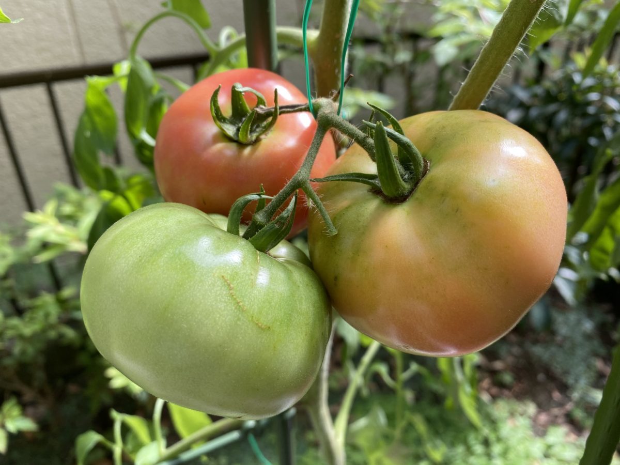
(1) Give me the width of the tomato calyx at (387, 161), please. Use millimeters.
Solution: Maybe 36 mm.
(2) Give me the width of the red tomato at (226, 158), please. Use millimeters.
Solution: Maybe 66 mm.
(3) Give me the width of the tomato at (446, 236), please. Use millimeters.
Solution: Maybe 80 mm.
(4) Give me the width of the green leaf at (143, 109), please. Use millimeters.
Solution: Maybe 23 mm.
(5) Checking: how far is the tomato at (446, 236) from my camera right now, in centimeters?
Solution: Close to 18.3 cm.
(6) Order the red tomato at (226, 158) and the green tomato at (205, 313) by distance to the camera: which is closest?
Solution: The green tomato.
